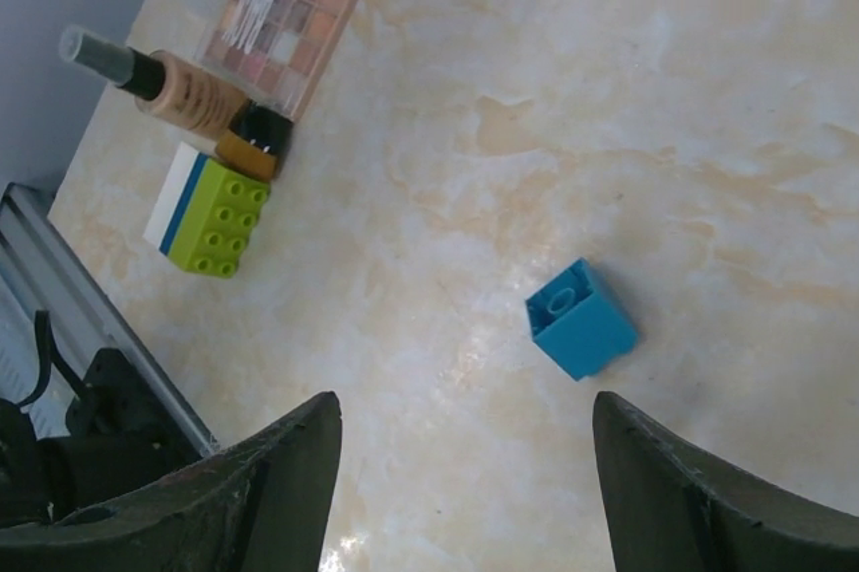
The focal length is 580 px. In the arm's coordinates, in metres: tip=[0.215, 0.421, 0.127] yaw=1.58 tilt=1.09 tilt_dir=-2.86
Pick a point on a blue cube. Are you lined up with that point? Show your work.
Blue cube: at (580, 319)
Spot straight below the gripper: (592, 410)
Gap right in the picture ≈ 0.006 m (measured parallel to the ground, though from here the point appears left of the landing spot)
Gap up in the picture ≈ 0.034 m
Picture right, in the arm's axes = (cos(yaw), sin(yaw)) = (cos(1.58), sin(1.58)) = (-0.009, 1.000)
Picture up, in the arm's axes = (-sin(yaw), cos(yaw)) = (-1.000, -0.009)
Move = gap right × picture right + gap up × picture up = 0.006 × (-0.009, 1.000) + 0.034 × (-1.000, -0.009) = (-0.034, 0.006) m
New position = tip + move = (0.215, 0.421) + (-0.034, 0.006) = (0.181, 0.427) m
Distance to move = √((-0.034)² + 0.006²) = 0.035 m
Lined up (within 0.02 m)? 0.035 ≥ 0.02, so no
